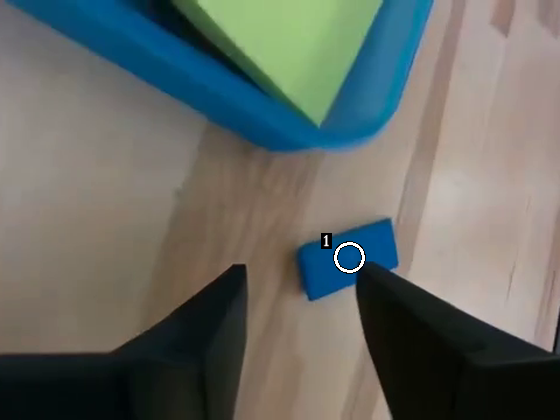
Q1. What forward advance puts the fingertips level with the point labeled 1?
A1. approximately 1.5 inches

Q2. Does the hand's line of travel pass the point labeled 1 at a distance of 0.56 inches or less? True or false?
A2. false

